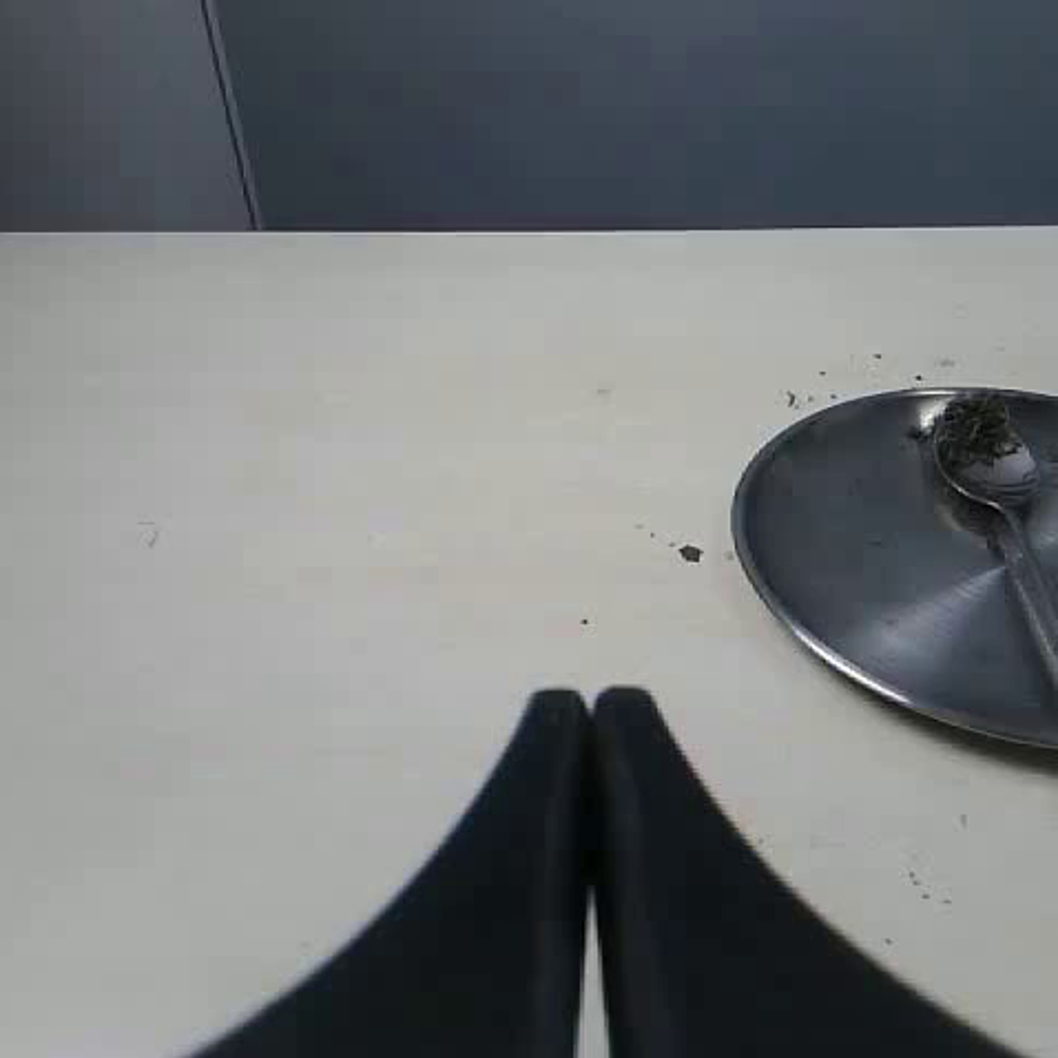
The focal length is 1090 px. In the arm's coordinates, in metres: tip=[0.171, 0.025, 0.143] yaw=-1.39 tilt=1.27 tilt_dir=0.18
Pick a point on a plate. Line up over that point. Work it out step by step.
Plate: at (857, 556)
Spot straight below the gripper: below the image
Error right in the image ≈ 0.101 m
Error up in the image ≈ 0.224 m
Image right, in the arm's axes = (cos(yaw), sin(yaw)) = (cos(-1.39), sin(-1.39)) = (0.180, -0.984)
Image up, in the arm's axes = (-sin(yaw), cos(yaw)) = (0.984, 0.180)
Move = error right × image right + error up × image up = 0.101 × (0.180, -0.984) + 0.224 × (0.984, 0.180) = (0.239, -0.059) m
Goal = tip + move = (0.171, 0.025) + (0.239, -0.059) = (0.410, -0.034) m
Length of the move = √(0.239² + (-0.059)²) = 0.246 m
Lined up before moving (within 0.02 m)? 0.246 ≥ 0.02, so no
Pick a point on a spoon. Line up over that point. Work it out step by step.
Spoon: at (1023, 581)
Spot straight below the gripper: below the image
Error right in the image ≈ 0.155 m
Error up in the image ≈ 0.207 m
Image right, in the arm's axes = (cos(yaw), sin(yaw)) = (cos(-1.39), sin(-1.39)) = (0.180, -0.984)
Image up, in the arm's axes = (-sin(yaw), cos(yaw)) = (0.984, 0.180)
Move = error right × image right + error up × image up = 0.155 × (0.180, -0.984) + 0.207 × (0.984, 0.180) = (0.232, -0.115) m
Goal = tip + move = (0.171, 0.025) + (0.232, -0.115) = (0.403, -0.090) m
Length of the move = √(0.232² + (-0.115)²) = 0.259 m
Lined up before moving (within 0.02 m)? 0.259 ≥ 0.02, so no
